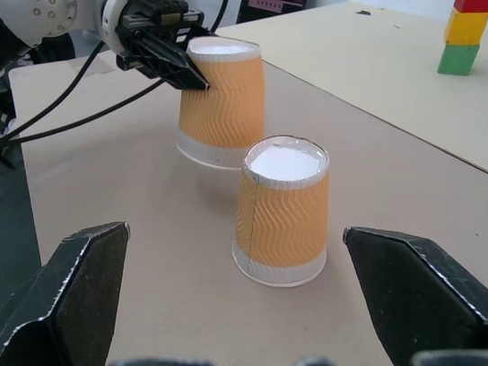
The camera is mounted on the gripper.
Operator: Could you tell me the width of the tan paper cup located at x=279, y=248?
A) 5.7 cm
B) 3.0 cm
Robot: A)
Operator: The tan paper cup located at x=279, y=248, length end to end?
A) 10.3 cm
B) 6.9 cm
Robot: A)
